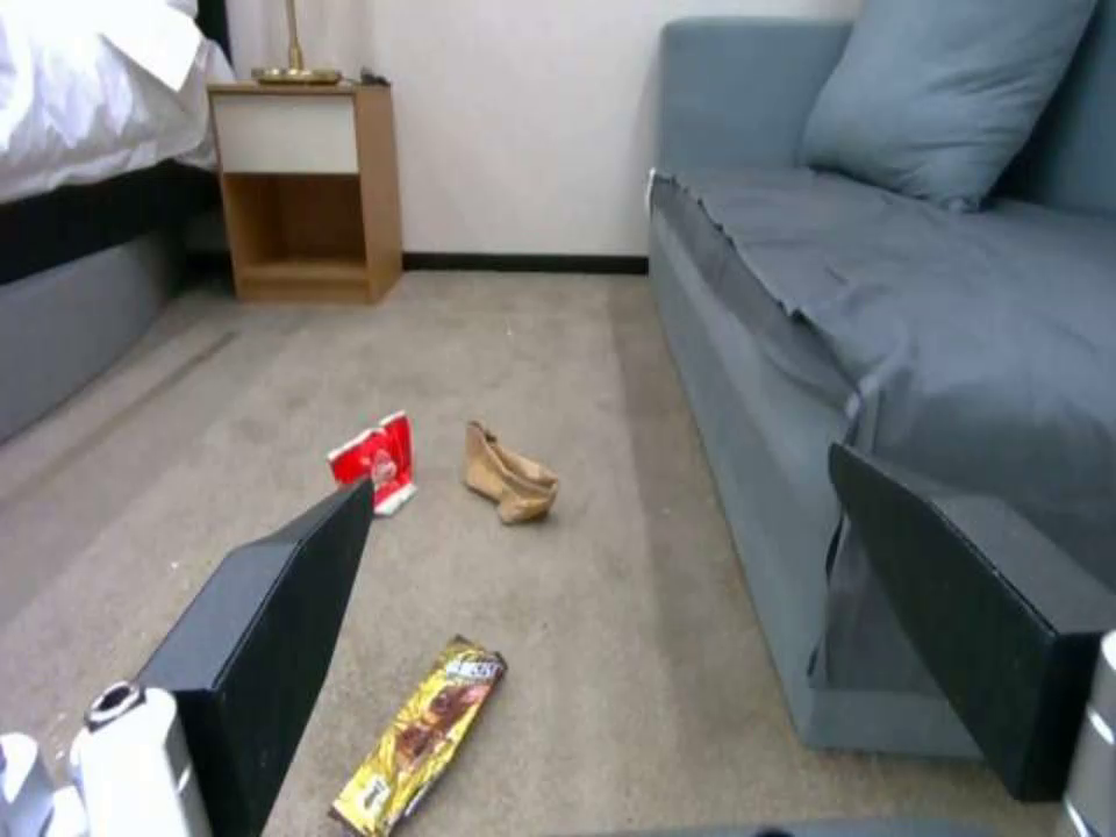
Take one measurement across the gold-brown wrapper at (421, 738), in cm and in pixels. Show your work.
Physical size ~ 6.7 cm
Edges: (394, 719), (450, 759)
Size in pixels = sqrt((450 - 394)**2 + (759 - 719)**2) = 69 px
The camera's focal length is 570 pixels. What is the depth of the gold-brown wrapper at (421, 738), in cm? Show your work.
Depth = focal length * physical size / size in pixels = 570 * 6.7 / 69 = 55.3 cm
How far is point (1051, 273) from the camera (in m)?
0.628
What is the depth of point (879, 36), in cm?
127.4
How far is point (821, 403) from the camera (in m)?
0.469
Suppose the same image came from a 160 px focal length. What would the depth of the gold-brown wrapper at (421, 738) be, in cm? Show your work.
Depth = focal length * physical size / size in pixels = 160 * 6.7 / 69 = 15.5 cm
